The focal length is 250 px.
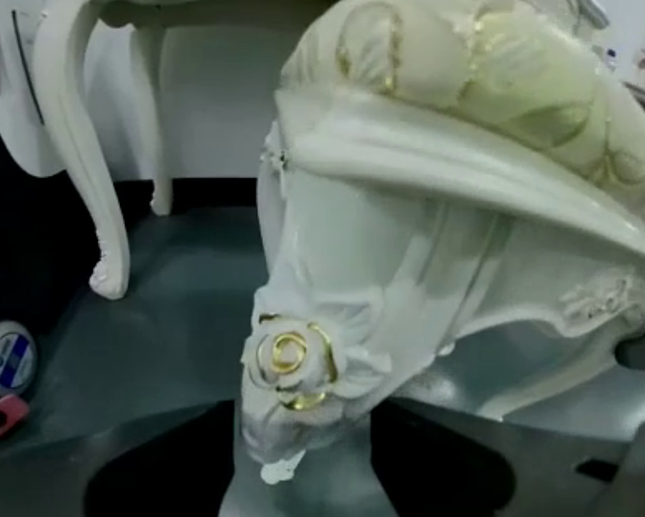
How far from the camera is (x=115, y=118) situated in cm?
48.8

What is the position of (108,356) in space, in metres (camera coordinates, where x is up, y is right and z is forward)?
(-0.166, -0.367, 0.324)

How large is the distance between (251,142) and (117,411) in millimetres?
645

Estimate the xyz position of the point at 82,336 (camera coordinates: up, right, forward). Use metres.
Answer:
(-0.138, -0.438, 0.327)

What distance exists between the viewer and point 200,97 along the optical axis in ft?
1.639

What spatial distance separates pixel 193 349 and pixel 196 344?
11mm

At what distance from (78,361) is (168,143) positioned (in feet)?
1.788

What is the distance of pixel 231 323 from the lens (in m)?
0.435

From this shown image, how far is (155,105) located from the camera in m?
0.424

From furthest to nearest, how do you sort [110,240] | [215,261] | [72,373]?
[215,261] > [110,240] > [72,373]

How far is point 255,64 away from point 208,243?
0.435 meters

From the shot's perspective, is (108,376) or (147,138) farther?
(147,138)

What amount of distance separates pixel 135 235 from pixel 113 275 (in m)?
0.192

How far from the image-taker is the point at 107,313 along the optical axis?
380 mm

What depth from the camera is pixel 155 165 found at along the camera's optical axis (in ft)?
1.655

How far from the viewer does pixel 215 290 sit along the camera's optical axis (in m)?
0.486

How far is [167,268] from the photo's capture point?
19.51 inches

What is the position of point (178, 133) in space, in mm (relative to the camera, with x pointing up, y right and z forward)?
(324, -355, 544)

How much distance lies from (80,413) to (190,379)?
19.3cm

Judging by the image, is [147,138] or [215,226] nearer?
[147,138]

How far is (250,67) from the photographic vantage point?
0.480 metres

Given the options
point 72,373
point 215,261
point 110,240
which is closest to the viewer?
point 72,373

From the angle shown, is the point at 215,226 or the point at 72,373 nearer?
the point at 72,373
